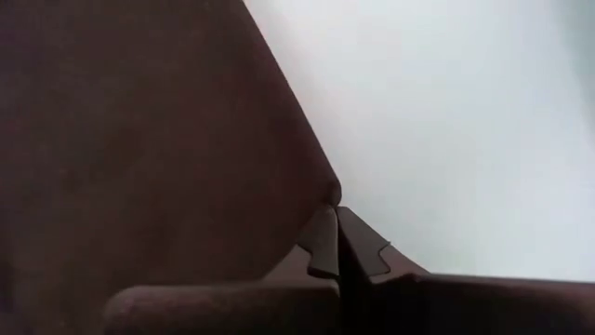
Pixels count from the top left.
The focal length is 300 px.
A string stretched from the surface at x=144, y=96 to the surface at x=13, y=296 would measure 9.1 cm.
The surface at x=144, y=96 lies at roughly 11.7 cm from the camera.
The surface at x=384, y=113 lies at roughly 12.5 cm from the camera.
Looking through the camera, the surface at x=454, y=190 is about 13.2 cm away.
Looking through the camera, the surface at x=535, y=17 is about 13.8 cm away.
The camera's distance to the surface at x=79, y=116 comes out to 11.4 cm.
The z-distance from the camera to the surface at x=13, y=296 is 11.3 cm.
